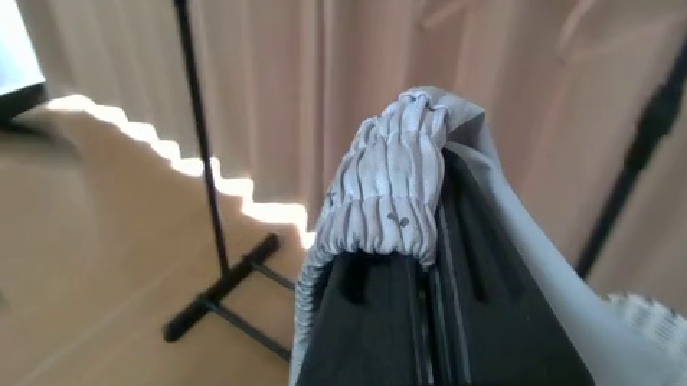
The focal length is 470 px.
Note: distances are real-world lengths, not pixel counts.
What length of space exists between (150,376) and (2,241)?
0.612 meters

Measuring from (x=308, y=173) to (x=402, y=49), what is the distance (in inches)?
18.72

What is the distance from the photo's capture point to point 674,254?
2.893ft

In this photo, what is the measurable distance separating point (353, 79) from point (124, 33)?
71.4 centimetres

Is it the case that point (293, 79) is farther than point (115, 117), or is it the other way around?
point (115, 117)

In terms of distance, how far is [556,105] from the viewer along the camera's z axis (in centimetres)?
83.2

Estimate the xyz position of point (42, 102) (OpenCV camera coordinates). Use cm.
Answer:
(-108.9, -32.8, 176.6)

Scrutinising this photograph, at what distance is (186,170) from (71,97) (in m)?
0.582

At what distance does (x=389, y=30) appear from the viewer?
922mm

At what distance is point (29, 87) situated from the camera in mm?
1811

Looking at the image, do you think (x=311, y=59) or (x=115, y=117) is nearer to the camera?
(x=311, y=59)

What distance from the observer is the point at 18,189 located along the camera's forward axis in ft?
4.689

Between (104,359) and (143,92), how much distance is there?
0.768 meters

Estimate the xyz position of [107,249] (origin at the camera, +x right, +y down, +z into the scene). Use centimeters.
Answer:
(-60.2, 14.5, 124.9)

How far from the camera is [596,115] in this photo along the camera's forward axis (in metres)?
0.805

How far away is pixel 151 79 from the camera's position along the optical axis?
1381 millimetres

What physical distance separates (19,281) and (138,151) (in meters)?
0.502

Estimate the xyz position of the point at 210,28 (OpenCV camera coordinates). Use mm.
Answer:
(-318, -400, 1148)

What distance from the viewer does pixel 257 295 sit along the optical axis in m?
1.159

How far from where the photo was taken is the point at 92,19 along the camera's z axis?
1357mm
